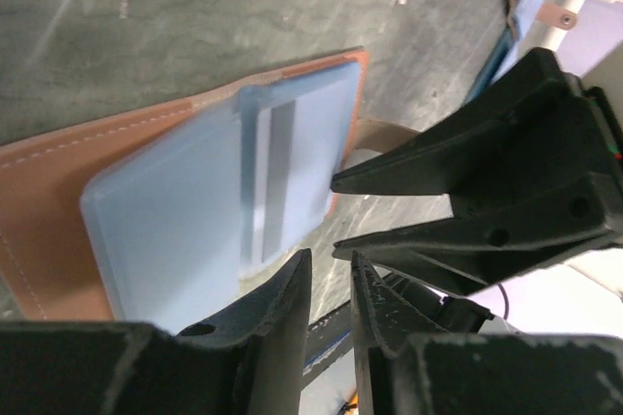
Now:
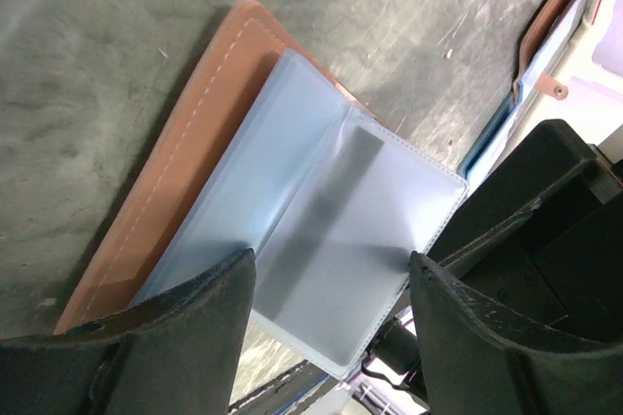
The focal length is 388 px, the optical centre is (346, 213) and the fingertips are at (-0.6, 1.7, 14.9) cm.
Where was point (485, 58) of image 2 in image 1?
out of view
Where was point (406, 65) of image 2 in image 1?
[344, 21]
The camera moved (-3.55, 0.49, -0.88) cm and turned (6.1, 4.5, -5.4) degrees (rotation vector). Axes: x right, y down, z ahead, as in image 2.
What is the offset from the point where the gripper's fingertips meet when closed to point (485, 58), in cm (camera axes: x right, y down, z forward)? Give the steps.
Same point in image 1: out of view, so can't triangulate
Estimated depth: about 27.3 cm
Right of the camera = (x - centre x) * depth / focal length = (485 - 346) * 27.3 / 388 = 9.8 cm
Down from the camera = (y - centre y) * depth / focal length = (58 - 213) * 27.3 / 388 = -10.9 cm
Offset = (right, down, depth) - fingertips = (9.8, -10.9, 27.3) - (-0.6, 1.7, 14.9) = (10.4, -12.6, 12.4) cm
Between the fingers? no
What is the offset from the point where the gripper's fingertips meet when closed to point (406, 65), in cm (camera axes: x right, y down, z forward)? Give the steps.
Same point in image 1: (344, 21)
Lens distortion: small
Without the rotation = (344, 21) rotated by (-6.1, -4.5, 5.4) degrees = (330, 69)
Parallax in x = 330 - 406 = -76 px
Pixels from centre = 330 - 346 = -16 px
Depth = (focal length * move right - pixels from centre * move ahead) / parallax = (388 * (-3.55) - (-16) * (-0.88)) / (-76) = (-1377.4 - 14.08) / (-76) = -1391.48 / (-76) = 18.3 cm
Right of the camera = (x - centre x) * depth / focal length = (406 - 346) * 18.3 / 388 = 2.8 cm
Down from the camera = (y - centre y) * depth / focal length = (65 - 213) * 18.3 / 388 = -7.0 cm
Offset = (right, down, depth) - fingertips = (2.8, -7.0, 18.3) - (-0.6, 1.7, 14.9) = (3.4, -8.7, 3.4) cm
Between the fingers? no
